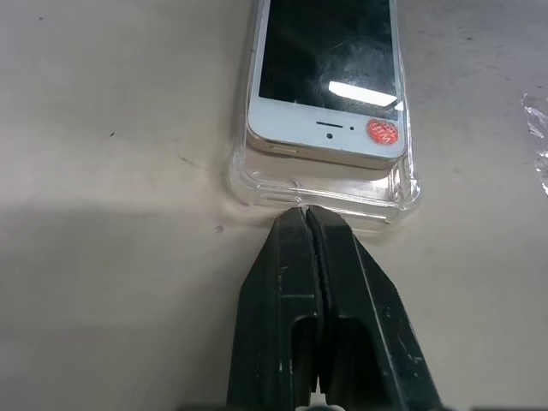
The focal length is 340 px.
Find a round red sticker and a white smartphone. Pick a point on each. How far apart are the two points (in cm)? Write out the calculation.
Round red sticker: pixel (383, 132), depth: about 11.5 cm
White smartphone: pixel (326, 102), depth: about 11.6 cm
Difference in the image plane: about 2.2 cm
Depth difference = 11.6 - 11.5 = 0.1 cm
Distance = sqrt(difference in the image plane^2 + depth difference^2) = sqrt(2.2^2 + 0.1^2) = 2.2 cm
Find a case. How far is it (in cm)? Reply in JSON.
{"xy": [263, 179], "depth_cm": 10.8}
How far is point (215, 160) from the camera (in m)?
0.109
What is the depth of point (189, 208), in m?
0.101
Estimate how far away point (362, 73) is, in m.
0.125
